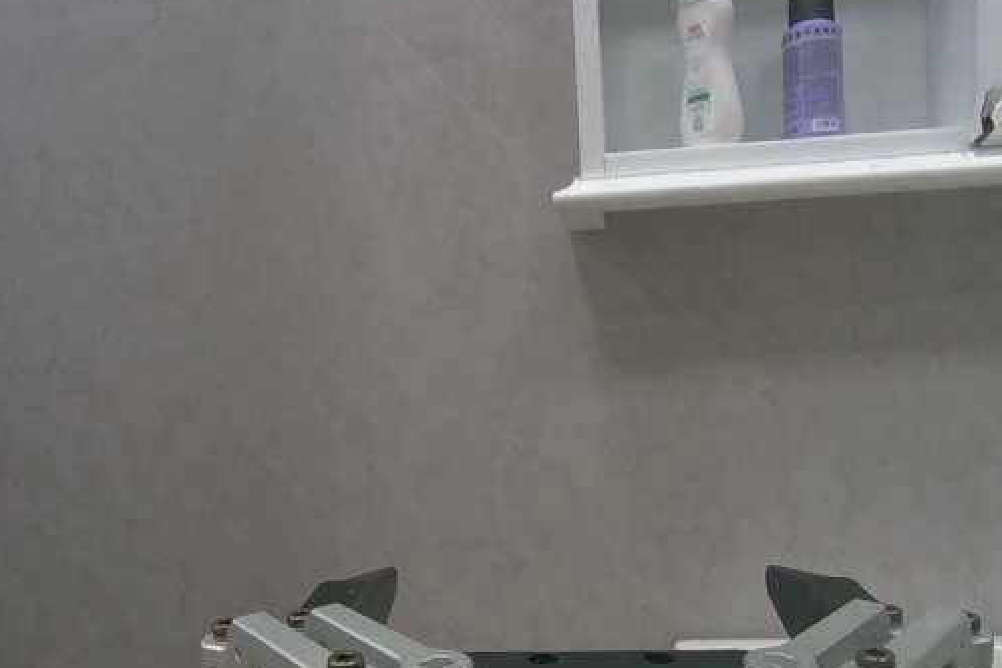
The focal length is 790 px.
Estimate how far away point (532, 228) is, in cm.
68.9
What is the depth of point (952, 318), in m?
0.651
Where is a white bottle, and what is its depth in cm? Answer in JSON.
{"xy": [707, 13], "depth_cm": 57.5}
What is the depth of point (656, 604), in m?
0.703
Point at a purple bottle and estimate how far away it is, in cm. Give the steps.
Position in the image: (813, 37)
Endpoints: (784, 61), (843, 60)
Size in pixels = √((843 − 784)² + (61 − 60)²) = 59 px
Real size ≈ 4.2 cm
Distance = focal length × real size / size in pixels = 790 × 4.2 / 59 = 56.2 cm
